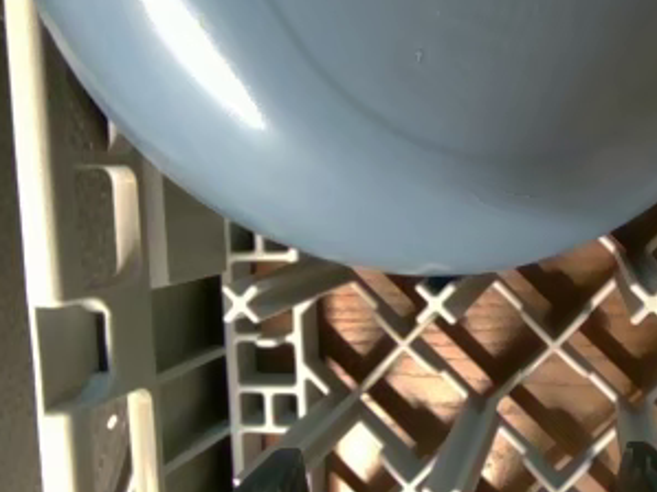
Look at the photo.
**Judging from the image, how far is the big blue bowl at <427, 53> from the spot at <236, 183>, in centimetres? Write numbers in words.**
Five centimetres

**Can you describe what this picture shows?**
A close-up of a smooth, shiny blue-grey dish in a light grey plastic crate or rack with a crisscross bottom, with a wooden surface showing through the gaps.

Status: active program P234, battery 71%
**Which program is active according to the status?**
P234

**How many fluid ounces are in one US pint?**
16 fluid ounces

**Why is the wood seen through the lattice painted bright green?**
The wood isn't green; it is a reddish brown.

